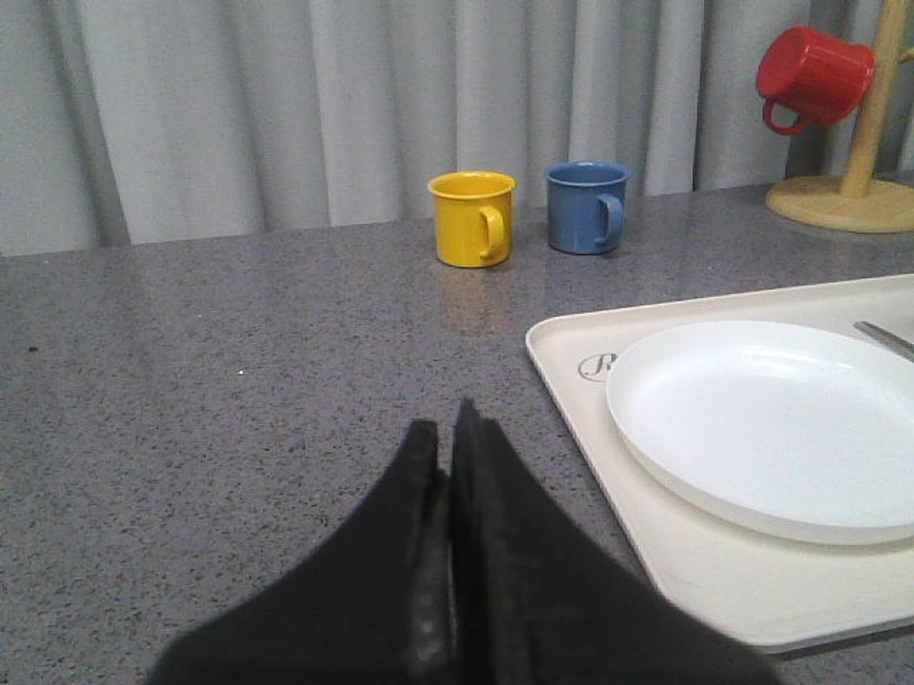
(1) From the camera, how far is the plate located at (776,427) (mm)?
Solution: 384mm
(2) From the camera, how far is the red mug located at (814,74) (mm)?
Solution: 616mm
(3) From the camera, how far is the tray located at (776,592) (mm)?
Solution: 289mm
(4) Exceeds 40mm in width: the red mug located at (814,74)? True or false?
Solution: true
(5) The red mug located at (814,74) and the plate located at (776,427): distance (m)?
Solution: 0.381m
